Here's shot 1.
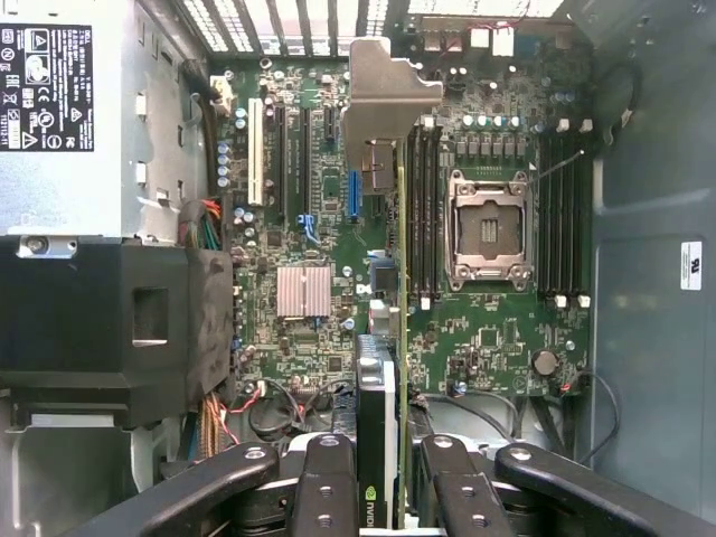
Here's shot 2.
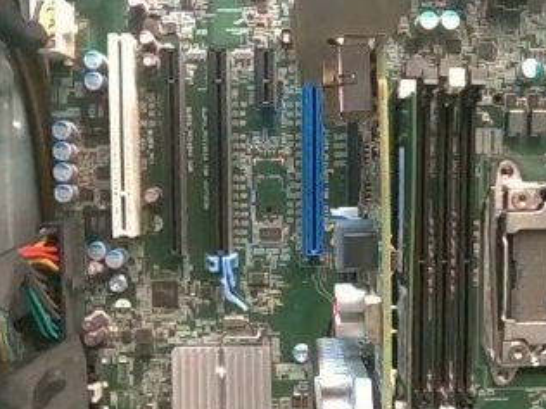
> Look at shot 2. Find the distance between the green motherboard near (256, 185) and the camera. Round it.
0.31 metres
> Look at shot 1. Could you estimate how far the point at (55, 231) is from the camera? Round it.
0.22 metres
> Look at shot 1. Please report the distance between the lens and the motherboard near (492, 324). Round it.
0.38 metres
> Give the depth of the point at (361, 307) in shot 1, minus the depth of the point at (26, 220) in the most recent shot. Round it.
0.08 metres
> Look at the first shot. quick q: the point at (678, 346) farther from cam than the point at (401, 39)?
no
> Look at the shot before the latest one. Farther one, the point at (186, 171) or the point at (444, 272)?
the point at (444, 272)
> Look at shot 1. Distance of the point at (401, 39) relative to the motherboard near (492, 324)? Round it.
0.25 metres
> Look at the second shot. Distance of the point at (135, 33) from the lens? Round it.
0.31 metres
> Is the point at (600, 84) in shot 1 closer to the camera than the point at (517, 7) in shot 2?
no
